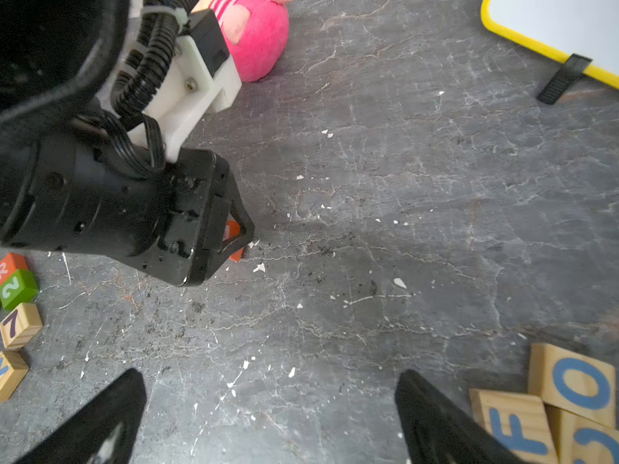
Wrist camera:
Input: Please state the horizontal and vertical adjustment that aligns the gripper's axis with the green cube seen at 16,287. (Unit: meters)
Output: left by 0.272 and down by 0.083
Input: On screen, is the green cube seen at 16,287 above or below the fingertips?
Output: above
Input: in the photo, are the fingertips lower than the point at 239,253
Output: yes
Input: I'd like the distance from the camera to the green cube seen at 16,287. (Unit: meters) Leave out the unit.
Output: 0.273
